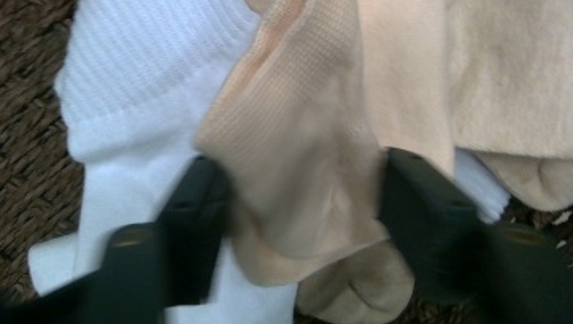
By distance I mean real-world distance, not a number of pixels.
Operator: Please compute the straight-line distance between the spot at pixel <107, 196> and the spot at pixel <207, 72>. Round it.
Robot: 0.06 meters
Operator: Are the camera and the white ribbed cotton sock at <148, 65> less than 0.2 meters apart? Write 1 for yes and 0 for no.
Robot: 1
Operator: Of the beige ribbed cotton sock at <297, 143> and the spot at pixel <137, 164>, which lies nearer to the camera?
Robot: the beige ribbed cotton sock at <297, 143>
Operator: The spot at pixel <153, 254> is how far from the camera? Round it.
Robot: 0.06 meters
Operator: Checking: how far is the spot at pixel <475, 189> from my camera right now? Round it.
Robot: 0.14 meters
